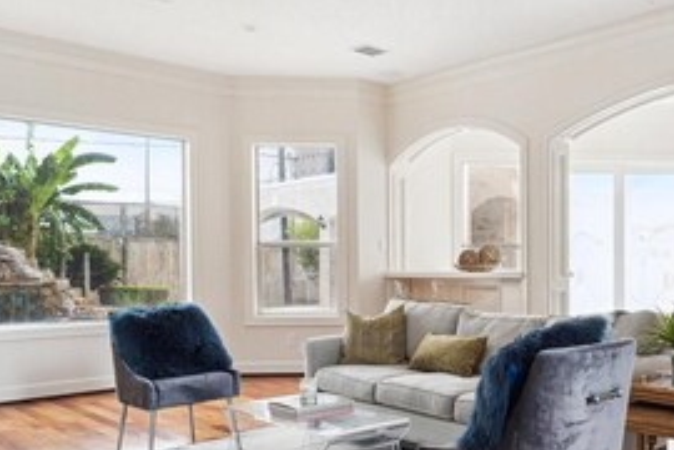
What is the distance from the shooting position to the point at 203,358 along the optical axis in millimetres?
5211

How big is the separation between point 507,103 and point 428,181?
6.38ft

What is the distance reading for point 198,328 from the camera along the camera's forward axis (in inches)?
207

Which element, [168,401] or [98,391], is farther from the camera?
[98,391]

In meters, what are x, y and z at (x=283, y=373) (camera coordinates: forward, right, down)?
(7.87, -0.50, 1.53)

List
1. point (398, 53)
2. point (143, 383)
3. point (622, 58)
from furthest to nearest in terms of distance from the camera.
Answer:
point (398, 53)
point (622, 58)
point (143, 383)

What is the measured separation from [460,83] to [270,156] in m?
2.14

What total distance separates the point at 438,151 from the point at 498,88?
1.78 metres

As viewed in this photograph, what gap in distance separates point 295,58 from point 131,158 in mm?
1840

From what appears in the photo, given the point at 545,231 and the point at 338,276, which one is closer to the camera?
the point at 545,231

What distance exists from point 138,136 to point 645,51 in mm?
4737

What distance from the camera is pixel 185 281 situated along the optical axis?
786 centimetres

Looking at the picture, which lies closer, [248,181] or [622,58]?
[622,58]

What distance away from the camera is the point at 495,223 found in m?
8.51

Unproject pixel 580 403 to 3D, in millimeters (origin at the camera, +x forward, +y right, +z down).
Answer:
(2371, 817, 601)

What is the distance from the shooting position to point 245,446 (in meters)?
4.88

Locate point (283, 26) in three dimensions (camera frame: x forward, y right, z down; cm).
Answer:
(632, -36, -155)

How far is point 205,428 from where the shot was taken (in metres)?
5.49

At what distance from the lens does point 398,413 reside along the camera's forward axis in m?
4.26

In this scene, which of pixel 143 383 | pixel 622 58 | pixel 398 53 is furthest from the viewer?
pixel 398 53

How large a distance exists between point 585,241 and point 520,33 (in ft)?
10.4

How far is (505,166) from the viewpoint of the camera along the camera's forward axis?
854 cm

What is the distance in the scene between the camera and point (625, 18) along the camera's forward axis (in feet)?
18.4
